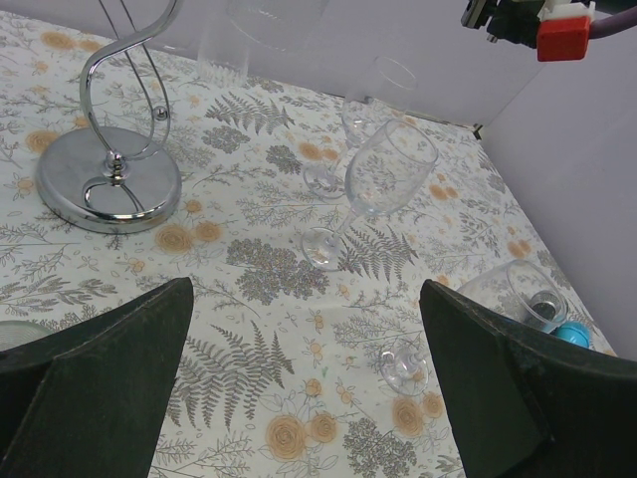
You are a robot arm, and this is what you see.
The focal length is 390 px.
Question: pixel (425, 362) or pixel (19, 178) nearer to camera
Answer: pixel (19, 178)

Question: 160 centimeters — is pixel (634, 194) closer than that to the camera?
Answer: yep

Question: How far is pixel (565, 395) from where the picture was taken in cm? Digits only.
Answer: 6.7

